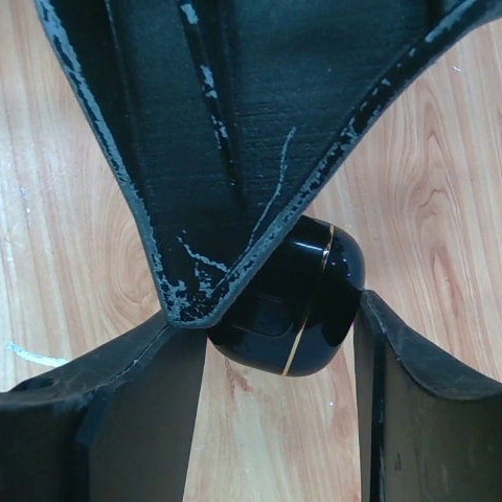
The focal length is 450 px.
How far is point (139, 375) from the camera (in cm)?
8.0
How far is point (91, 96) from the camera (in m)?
0.079
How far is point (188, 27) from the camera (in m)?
0.072
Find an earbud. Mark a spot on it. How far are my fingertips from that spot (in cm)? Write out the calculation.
Where the fingertips would meet: pixel (273, 302), depth ≈ 14.9 cm
Earbud: pixel (278, 334), depth ≈ 13.0 cm
Ahead = object depth − fingertip depth = 13.0 − 14.9 = -1.9 cm
Right of the fingertips ≈ 0.2 cm
Down from the fingertips ≈ 0.7 cm
Distance = √(ahead² + right² + down²) = √((-1.9)² + 0.2² + 0.7²) = 2.0 cm
